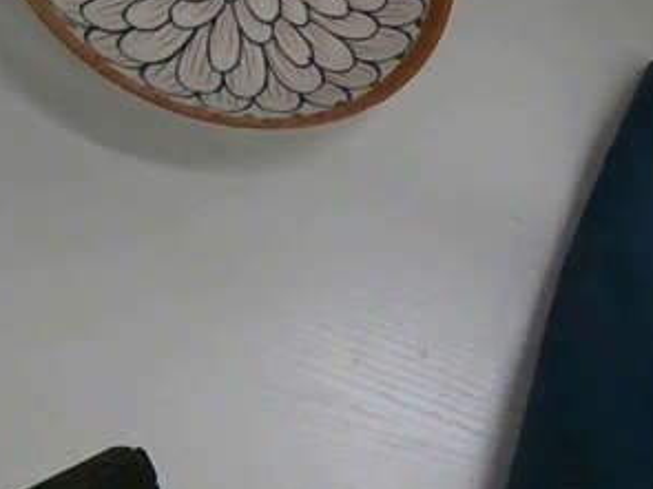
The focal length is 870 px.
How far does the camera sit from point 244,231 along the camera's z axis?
16.05 inches

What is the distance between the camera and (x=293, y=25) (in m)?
0.443

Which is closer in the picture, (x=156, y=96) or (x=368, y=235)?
(x=156, y=96)

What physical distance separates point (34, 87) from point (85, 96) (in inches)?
0.82

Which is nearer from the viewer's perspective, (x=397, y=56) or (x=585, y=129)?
(x=397, y=56)

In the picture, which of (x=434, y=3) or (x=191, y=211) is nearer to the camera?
(x=191, y=211)

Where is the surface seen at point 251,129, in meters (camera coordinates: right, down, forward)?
(-0.033, -0.052, 0.423)

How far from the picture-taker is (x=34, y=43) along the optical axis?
1.358 feet

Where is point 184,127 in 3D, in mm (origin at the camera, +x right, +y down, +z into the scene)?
(-63, -52, 417)

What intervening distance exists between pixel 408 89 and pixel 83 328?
19.6 centimetres

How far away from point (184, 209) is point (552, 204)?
185 millimetres

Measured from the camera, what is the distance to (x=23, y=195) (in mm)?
391

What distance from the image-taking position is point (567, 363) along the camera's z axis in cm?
42.0

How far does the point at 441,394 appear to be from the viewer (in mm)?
402

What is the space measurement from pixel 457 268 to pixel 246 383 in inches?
4.62

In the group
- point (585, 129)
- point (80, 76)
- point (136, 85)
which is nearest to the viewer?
point (136, 85)

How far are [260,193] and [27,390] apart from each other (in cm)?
13.3

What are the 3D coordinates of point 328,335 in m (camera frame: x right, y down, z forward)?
(0.002, 0.042, 0.400)

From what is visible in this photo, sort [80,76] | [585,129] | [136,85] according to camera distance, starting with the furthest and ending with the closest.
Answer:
[585,129], [80,76], [136,85]

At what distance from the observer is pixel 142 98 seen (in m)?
0.383

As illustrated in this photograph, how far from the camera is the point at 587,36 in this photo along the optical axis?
1.596ft

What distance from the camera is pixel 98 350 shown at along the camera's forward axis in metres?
0.377

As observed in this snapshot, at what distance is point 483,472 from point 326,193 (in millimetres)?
152
